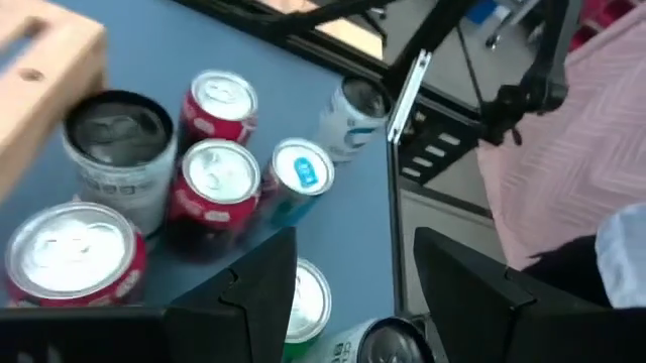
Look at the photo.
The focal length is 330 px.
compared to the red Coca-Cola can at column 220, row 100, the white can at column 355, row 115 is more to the right in this shot.
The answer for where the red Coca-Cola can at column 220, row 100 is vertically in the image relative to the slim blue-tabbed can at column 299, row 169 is up.
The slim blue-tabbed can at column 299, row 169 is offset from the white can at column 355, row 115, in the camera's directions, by 0.05 metres left, 0.05 metres down and 0.03 metres back.
